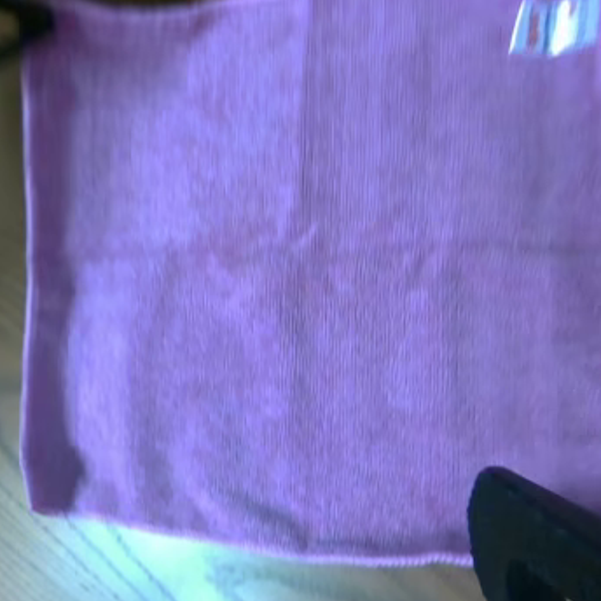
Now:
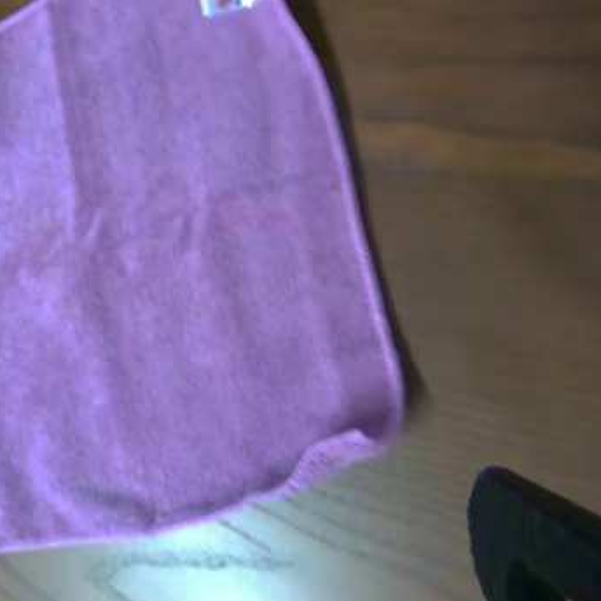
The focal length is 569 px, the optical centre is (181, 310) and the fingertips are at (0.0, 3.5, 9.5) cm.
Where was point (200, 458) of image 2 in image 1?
[372, 497]
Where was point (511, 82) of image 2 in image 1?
out of view
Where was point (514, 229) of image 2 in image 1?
out of view
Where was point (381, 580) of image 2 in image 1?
out of view
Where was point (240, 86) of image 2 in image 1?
[516, 135]
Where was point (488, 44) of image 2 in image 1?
out of view
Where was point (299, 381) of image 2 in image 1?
[506, 452]
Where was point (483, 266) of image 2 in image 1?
out of view
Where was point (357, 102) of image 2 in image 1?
out of view
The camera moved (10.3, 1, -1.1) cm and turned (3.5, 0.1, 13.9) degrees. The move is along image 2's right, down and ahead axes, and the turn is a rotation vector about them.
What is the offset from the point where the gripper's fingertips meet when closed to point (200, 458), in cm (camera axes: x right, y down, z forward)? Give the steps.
In image 1: (372, 497)
Lens distortion: small
Corrected for the turn = (372, 497) rotated by (-3.5, -0.1, -13.9) degrees = (419, 483)
Parallax in x = 419 - 200 = 219 px
Pixels from centre = 419 - 181 = 238 px
Depth = (focal length × move right - pixels from centre × move ahead) / parallax = (569 × 10.3 - 238 × (-1.1)) / 219 = (5860.7 - (-261.8)) / 219 = 6122.5 / 219 = 28.0 cm
Right of the camera = (x - centre x) × depth / focal length = (200 - 181) × 28.0 / 569 = 0.9 cm
Down from the camera = (y - centre y) × depth / focal length = (458 - 310) × 28.0 / 569 = 7.3 cm
From the fingertips = (right, down, depth) - fingertips = (0.9, 7.3, 28.0) - (0.0, 3.5, 9.5) = (0.9, 3.8, 18.5) cm
Between the fingers? no
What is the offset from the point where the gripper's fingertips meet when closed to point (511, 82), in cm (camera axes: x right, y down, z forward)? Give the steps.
In image 1: out of view, so can't triangulate
Estimated depth ≈ 22.7 cm
Right of the camera ≈ 13.3 cm
Down from the camera ≈ -9.2 cm
From the fingertips = (right, down, depth) - fingertips = (13.3, -9.2, 22.7) - (0.0, 3.5, 9.5) = (13.3, -12.7, 13.2) cm
Between the fingers? no
